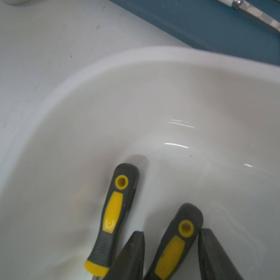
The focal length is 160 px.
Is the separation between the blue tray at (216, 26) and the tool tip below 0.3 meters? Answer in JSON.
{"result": true}
